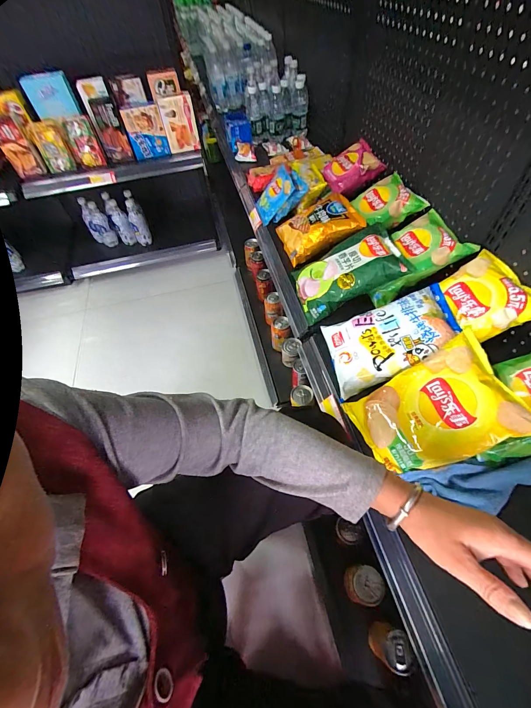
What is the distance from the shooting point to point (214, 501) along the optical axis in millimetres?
500

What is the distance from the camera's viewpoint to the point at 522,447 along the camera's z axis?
42.6cm

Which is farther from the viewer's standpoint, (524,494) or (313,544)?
(313,544)

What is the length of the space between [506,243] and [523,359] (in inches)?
8.39

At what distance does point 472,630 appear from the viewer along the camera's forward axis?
1.565 ft

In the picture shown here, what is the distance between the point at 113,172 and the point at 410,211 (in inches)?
38.72

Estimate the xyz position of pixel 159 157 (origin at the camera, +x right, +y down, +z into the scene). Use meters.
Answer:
(-0.393, -0.728, 1.118)

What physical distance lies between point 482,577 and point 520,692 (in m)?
0.331

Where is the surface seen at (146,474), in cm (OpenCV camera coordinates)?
(-13.2, 13.4, 33.5)

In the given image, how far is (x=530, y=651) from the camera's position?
0.433m

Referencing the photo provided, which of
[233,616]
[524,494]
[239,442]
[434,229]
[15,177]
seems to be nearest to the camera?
[239,442]

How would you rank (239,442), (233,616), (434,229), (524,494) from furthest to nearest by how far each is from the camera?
(233,616)
(434,229)
(524,494)
(239,442)

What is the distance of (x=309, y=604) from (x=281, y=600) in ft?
0.211

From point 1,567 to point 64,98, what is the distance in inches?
54.67

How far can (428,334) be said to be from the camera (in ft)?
1.642

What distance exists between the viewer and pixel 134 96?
99.6cm

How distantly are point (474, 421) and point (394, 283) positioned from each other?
1.077 feet

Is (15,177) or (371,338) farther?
(15,177)

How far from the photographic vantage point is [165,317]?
1.369m

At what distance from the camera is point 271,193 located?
83.8 cm

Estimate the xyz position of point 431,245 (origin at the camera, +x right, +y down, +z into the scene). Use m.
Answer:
(0.336, -0.219, 0.610)

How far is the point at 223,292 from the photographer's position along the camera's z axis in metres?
1.327
